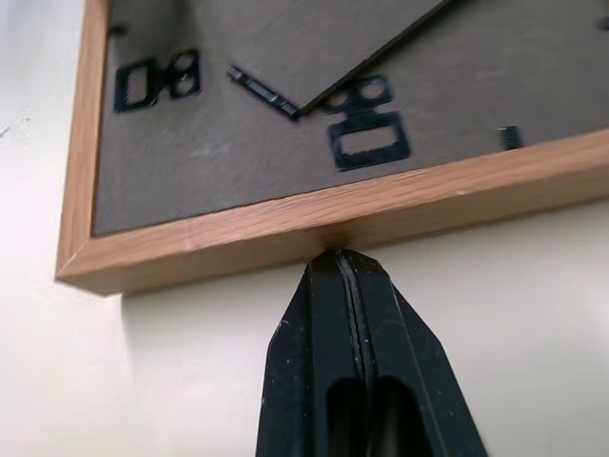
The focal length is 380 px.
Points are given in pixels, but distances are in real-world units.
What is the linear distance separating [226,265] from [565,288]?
0.085 metres

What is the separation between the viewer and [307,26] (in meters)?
0.113

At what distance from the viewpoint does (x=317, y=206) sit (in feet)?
0.285

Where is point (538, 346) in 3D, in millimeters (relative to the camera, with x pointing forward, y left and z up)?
(88, -56, -28)

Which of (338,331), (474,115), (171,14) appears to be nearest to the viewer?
(338,331)

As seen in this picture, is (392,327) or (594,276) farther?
(594,276)

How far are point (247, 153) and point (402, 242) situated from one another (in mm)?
48

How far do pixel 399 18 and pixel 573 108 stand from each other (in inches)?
2.08

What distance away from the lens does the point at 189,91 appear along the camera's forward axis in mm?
111

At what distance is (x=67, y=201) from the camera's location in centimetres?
10.0

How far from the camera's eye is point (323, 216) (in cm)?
8.6

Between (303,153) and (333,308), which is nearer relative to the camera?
(333,308)

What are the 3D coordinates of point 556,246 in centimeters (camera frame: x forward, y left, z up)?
(9.7, -6.7, -0.5)

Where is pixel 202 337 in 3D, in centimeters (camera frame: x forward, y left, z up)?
(10.2, 2.6, -3.0)

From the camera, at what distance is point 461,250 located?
0.101 m

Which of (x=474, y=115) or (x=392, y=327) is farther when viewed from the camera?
(x=474, y=115)

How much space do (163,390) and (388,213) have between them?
0.240 ft

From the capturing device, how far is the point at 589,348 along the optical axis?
86 millimetres

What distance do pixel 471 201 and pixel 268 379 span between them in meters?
0.059

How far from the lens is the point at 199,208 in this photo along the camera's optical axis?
0.302ft

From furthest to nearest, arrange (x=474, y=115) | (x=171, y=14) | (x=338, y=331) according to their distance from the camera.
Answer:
1. (x=171, y=14)
2. (x=474, y=115)
3. (x=338, y=331)

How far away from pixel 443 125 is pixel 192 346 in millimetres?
87

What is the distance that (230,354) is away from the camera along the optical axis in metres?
0.099
